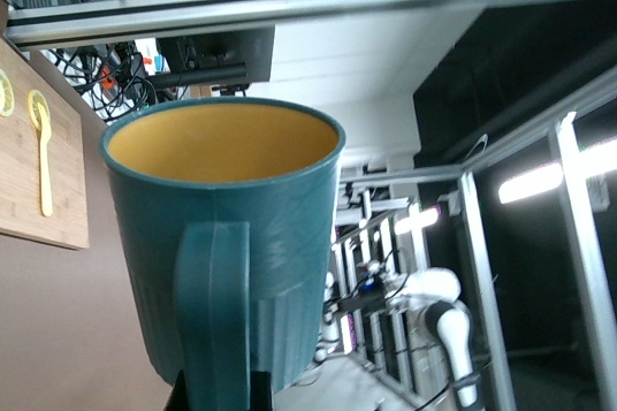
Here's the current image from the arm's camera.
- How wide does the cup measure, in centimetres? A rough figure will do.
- ~6 cm
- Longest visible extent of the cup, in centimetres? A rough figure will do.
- ~12 cm
